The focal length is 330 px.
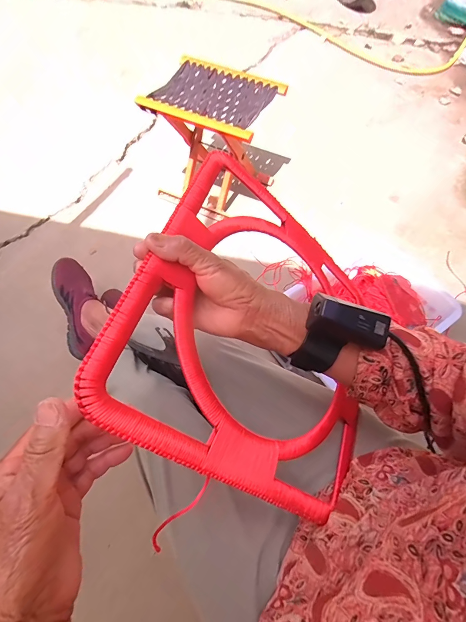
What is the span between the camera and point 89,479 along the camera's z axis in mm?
260

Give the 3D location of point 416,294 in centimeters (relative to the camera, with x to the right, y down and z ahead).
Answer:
(50.6, -4.6, 89.7)

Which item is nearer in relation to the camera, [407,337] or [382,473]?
[407,337]

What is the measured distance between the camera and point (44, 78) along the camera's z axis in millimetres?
1401

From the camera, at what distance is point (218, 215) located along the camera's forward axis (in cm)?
108.4

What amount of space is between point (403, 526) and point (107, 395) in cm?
24.9

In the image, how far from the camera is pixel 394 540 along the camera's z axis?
25.1cm

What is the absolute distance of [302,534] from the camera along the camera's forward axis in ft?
1.169

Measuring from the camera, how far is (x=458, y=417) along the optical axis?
0.922 ft

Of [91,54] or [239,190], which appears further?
[91,54]

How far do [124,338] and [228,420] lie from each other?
0.121 m

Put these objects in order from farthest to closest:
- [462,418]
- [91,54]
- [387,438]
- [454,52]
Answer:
[454,52] → [91,54] → [387,438] → [462,418]

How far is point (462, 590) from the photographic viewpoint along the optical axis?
19.0 centimetres

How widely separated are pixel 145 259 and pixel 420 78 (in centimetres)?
192.0

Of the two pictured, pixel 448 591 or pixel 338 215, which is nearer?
pixel 448 591

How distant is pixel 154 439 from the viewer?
0.833ft

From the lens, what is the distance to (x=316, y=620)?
24.0cm

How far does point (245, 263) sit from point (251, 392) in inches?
25.26

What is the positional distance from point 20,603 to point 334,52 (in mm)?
2359

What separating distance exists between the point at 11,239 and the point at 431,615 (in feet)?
4.077

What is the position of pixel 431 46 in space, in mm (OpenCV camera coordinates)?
(1124, -1499, 1842)

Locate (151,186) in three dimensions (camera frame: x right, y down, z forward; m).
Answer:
(-0.291, -0.442, 1.153)

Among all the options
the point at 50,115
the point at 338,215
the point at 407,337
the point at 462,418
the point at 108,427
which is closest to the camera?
the point at 108,427
